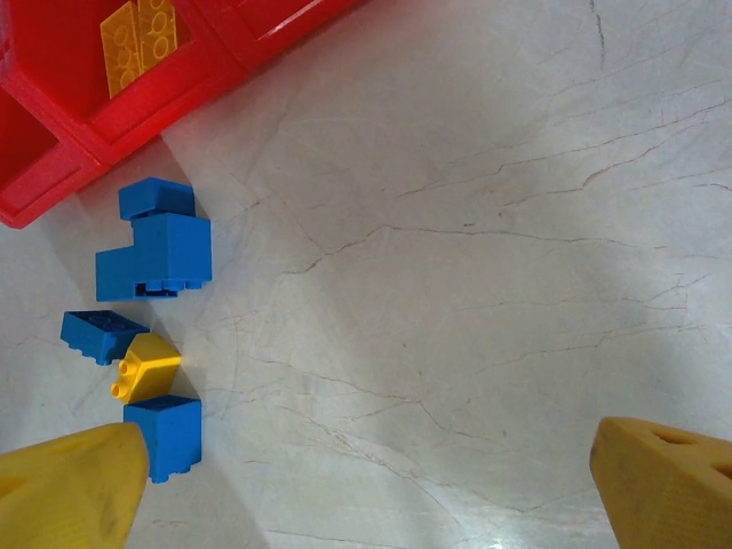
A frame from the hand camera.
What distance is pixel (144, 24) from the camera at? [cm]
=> Depth: 27.9 cm.
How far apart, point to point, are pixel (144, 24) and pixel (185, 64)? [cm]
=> About 7.8 cm apart.
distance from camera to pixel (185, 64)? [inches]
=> That's 9.2 in.
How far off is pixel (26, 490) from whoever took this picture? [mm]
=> About 65 mm from the camera.
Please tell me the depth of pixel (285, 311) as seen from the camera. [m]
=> Roughly 0.251 m.
